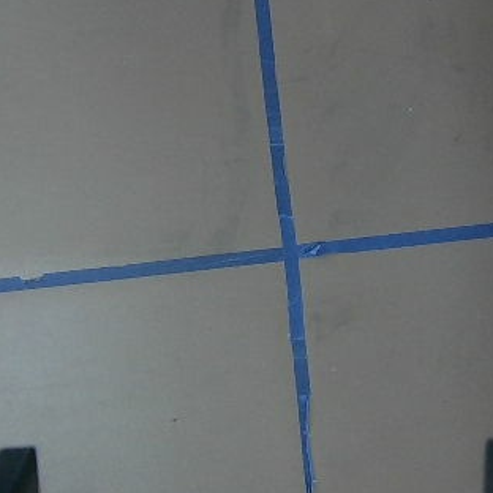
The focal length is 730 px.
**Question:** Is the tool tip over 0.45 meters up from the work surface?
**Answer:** No.

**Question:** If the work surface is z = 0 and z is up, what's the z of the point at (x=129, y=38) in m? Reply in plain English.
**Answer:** Its height is 0.000 meters.

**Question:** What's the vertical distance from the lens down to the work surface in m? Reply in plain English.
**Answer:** It's 0.510 meters up.

